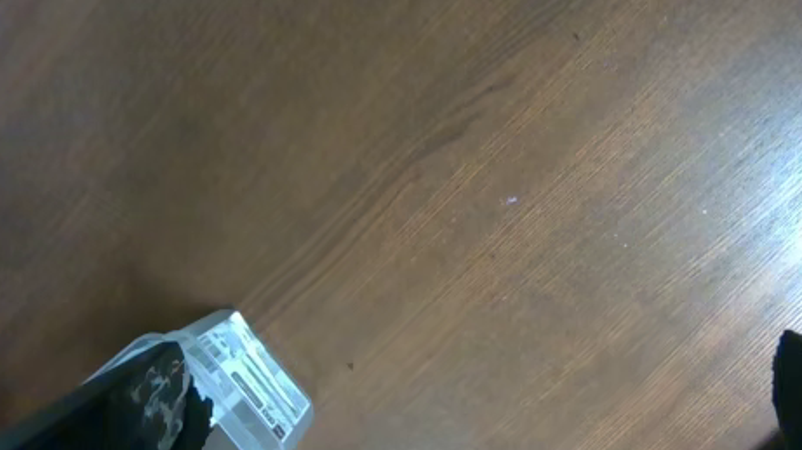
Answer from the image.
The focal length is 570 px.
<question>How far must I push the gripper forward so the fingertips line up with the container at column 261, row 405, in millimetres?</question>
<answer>around 202 millimetres</answer>
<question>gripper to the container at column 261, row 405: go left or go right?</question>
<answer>left</answer>
